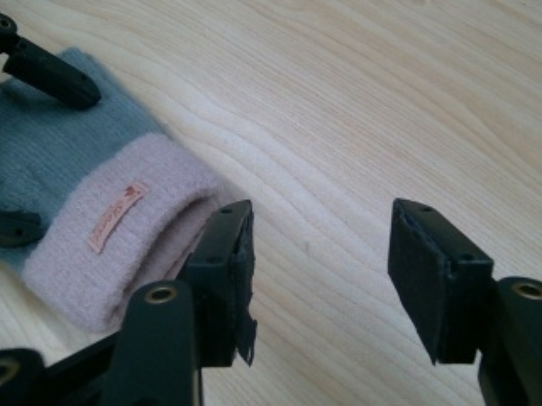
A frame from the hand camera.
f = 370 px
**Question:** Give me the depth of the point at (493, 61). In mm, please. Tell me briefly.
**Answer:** 233 millimetres, roughly.

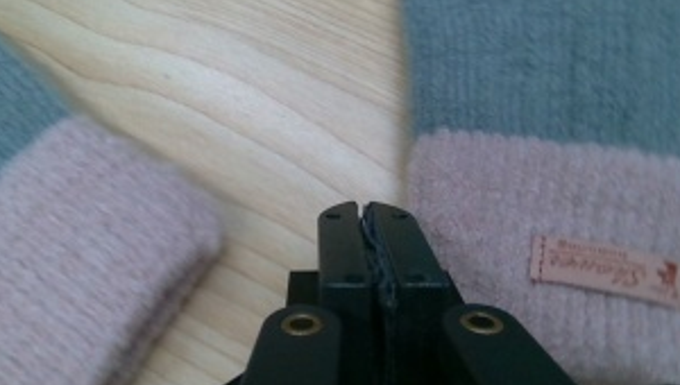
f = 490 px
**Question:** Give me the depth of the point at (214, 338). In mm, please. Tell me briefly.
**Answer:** 114 millimetres, roughly.

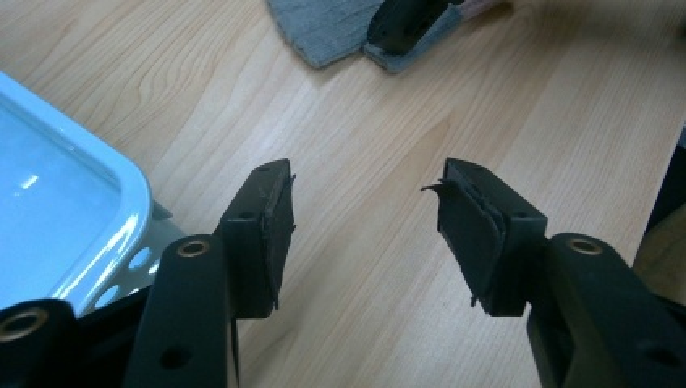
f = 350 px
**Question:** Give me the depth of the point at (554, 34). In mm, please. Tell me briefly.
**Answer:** 238 millimetres, roughly.

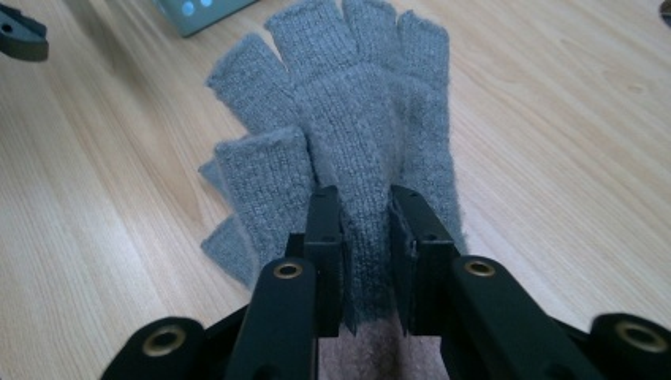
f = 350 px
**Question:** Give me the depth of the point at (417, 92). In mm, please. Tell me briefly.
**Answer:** 135 millimetres, roughly.

